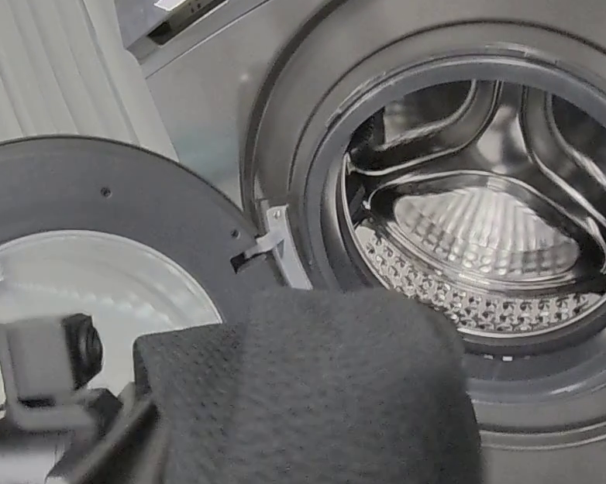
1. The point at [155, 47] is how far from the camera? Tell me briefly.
Around 15.3 inches.
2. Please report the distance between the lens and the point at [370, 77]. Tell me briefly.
It's 12.0 inches away.
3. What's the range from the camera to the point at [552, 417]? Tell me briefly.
Around 14.5 inches.
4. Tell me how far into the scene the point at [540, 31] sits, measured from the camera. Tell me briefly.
Approximately 9.0 inches.
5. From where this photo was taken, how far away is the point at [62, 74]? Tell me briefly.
I'd estimate 46.9 inches.
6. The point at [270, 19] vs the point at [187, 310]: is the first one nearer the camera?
yes
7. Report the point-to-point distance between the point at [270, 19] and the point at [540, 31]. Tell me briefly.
Best guess: 8.3 inches.
